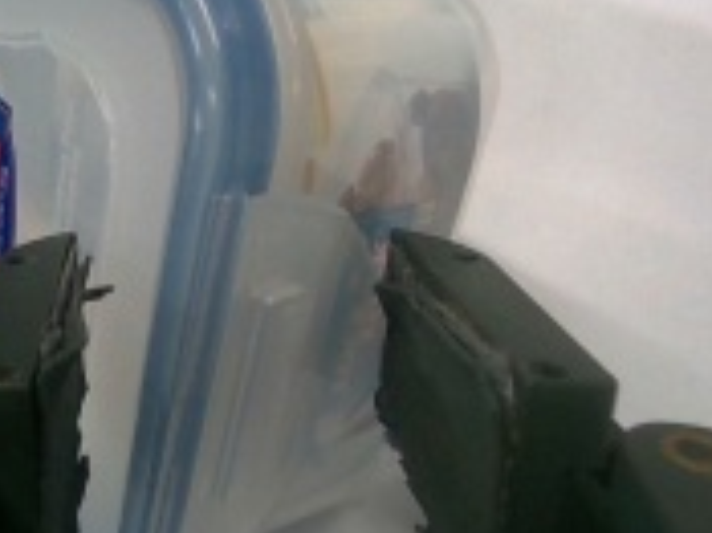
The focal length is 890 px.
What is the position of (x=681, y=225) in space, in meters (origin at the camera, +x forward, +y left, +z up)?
(0.149, -0.048, 0.006)

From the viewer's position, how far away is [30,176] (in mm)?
119

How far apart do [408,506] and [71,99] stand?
8.0cm

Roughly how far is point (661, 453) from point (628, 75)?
0.105m

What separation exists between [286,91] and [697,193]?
8.8 centimetres

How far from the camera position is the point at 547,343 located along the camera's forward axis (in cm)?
8.2

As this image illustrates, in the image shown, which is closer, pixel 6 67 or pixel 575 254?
pixel 6 67

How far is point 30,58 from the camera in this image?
0.112 m

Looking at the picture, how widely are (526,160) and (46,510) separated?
0.116 m

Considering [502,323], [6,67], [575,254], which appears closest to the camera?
[502,323]

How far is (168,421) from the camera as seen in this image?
0.300 feet

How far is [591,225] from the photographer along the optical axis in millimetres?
155

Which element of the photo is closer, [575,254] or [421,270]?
[421,270]

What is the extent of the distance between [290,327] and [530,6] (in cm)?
10.9

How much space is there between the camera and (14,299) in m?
0.079

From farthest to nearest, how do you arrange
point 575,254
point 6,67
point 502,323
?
point 575,254
point 6,67
point 502,323

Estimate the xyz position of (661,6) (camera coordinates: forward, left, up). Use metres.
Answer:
(0.170, -0.052, 0.046)

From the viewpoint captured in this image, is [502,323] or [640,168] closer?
[502,323]

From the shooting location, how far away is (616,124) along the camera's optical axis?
0.532ft

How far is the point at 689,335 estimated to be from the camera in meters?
0.141

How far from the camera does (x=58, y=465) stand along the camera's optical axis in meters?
0.074

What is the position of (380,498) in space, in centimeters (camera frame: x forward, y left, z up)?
(14.1, -0.3, -3.6)

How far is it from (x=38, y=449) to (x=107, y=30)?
0.047 metres
